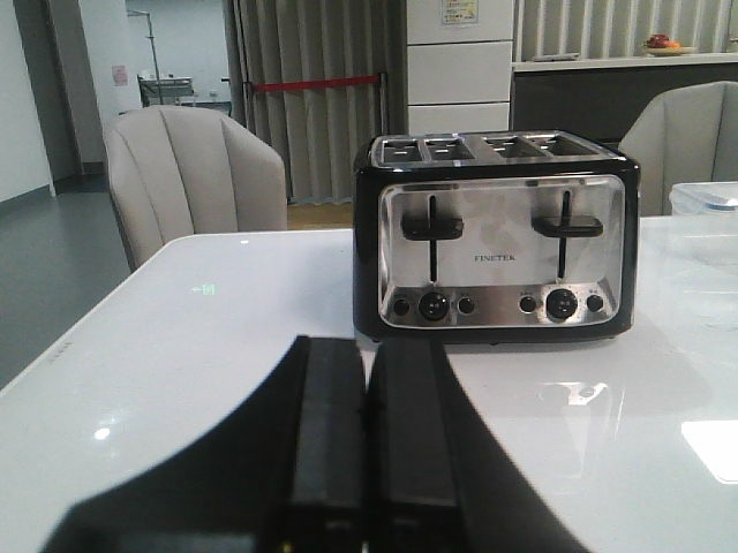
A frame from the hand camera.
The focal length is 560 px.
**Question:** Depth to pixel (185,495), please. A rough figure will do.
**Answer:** 7 cm.

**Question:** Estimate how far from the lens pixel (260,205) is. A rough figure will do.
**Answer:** 164 cm.

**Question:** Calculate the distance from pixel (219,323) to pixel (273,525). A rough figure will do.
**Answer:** 57 cm.

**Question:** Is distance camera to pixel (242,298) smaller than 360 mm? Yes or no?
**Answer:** No.

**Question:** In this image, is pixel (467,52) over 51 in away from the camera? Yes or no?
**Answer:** Yes.

